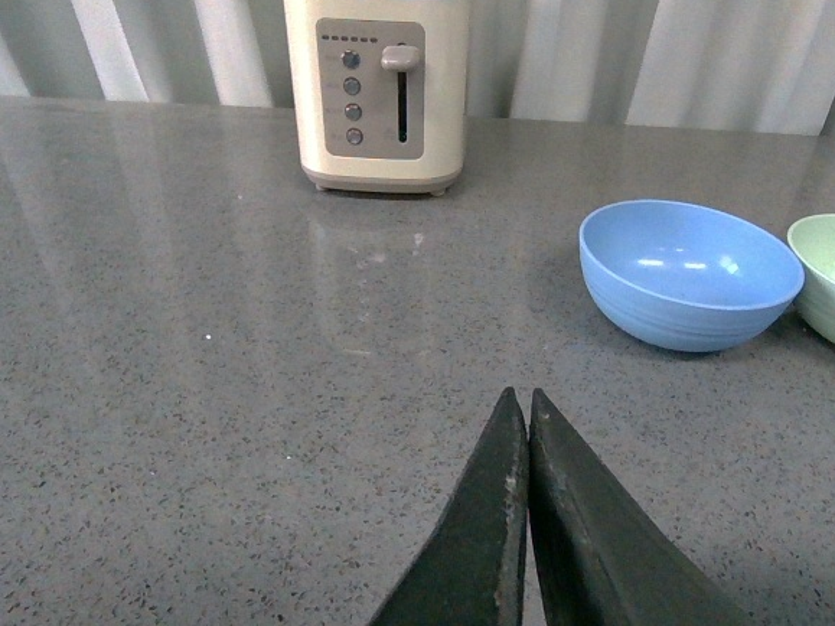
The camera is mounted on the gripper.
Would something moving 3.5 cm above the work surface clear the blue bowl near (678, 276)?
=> No.
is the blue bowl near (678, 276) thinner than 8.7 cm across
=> No.
